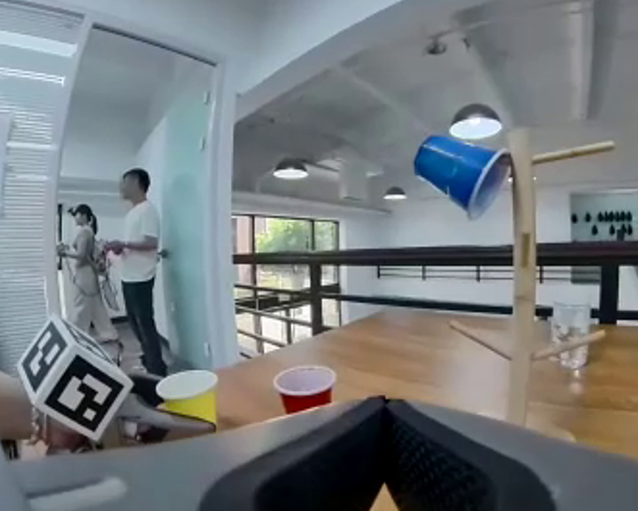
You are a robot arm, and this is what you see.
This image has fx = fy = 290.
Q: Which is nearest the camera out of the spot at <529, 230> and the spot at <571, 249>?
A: The spot at <529, 230>
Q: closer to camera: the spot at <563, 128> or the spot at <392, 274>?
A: The spot at <563, 128>
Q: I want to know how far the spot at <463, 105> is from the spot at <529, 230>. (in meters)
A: 5.06 m
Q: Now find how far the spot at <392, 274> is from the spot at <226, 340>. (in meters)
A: 5.61 m
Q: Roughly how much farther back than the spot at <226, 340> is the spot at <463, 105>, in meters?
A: 2.15 m
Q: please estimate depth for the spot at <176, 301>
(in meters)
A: 2.28 m
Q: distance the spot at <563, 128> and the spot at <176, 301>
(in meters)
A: 6.79 m
